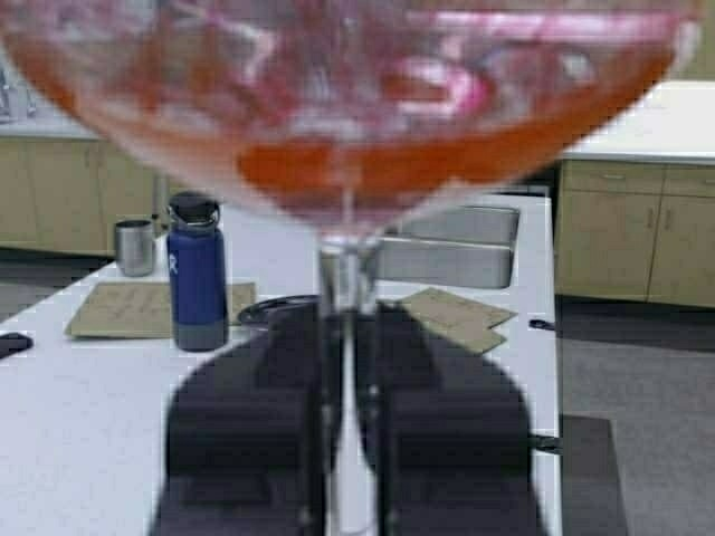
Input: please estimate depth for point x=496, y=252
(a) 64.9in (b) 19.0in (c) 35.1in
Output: a
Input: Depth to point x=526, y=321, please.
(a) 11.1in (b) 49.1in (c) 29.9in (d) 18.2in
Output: b
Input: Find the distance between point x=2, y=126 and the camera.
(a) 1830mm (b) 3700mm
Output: b
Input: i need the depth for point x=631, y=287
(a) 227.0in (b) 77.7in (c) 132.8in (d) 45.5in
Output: c
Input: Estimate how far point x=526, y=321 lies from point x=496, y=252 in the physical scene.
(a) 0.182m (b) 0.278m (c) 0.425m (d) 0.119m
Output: c
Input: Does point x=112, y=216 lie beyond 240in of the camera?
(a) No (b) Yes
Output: a
